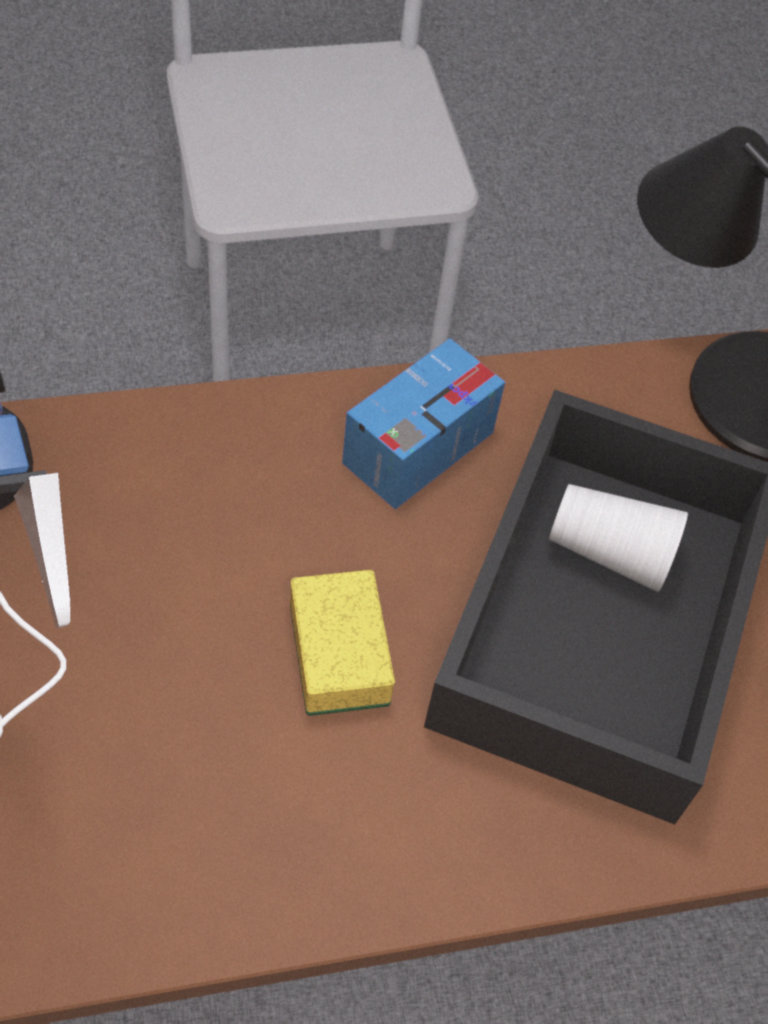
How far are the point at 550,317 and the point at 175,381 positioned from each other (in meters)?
0.727

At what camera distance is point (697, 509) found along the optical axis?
1.137 m

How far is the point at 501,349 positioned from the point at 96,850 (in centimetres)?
168.3

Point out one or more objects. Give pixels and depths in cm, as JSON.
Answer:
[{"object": "box", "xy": [421, 422], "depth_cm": 107.8}]

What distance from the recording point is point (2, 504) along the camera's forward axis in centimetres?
107.5

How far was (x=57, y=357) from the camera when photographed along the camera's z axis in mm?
2367

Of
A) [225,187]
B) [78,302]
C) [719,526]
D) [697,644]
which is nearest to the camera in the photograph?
[697,644]

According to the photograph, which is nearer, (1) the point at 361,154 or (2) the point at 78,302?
(1) the point at 361,154

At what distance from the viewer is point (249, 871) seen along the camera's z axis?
92.9 cm

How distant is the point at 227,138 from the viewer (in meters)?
2.050

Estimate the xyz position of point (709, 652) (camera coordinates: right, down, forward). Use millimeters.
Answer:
(256, 111, 1033)

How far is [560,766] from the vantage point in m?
0.970

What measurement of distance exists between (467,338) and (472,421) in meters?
1.384

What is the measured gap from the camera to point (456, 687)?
940 mm

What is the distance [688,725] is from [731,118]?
87.88 inches

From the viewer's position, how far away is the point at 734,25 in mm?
3102

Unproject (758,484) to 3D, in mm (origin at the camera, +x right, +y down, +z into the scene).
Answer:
(310, -23, 1087)
